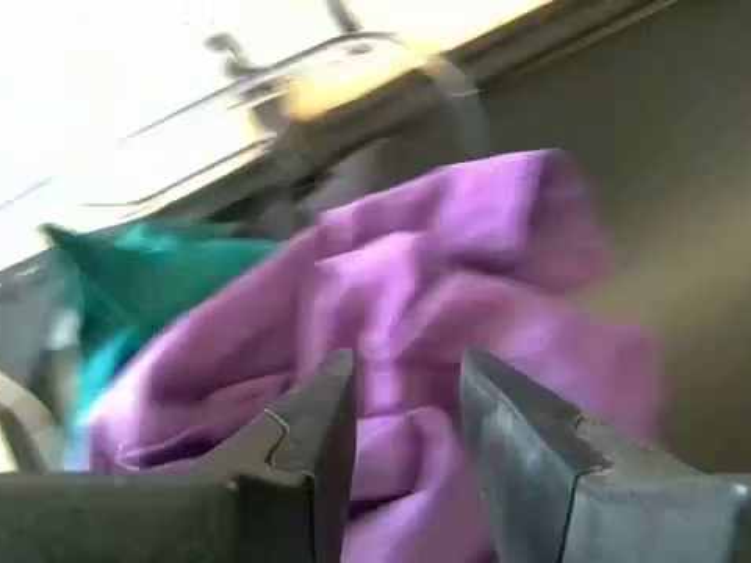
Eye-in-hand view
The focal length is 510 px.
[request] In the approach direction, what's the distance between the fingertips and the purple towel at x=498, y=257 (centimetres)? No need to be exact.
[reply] 5
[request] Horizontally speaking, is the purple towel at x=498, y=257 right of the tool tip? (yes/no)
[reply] Yes.
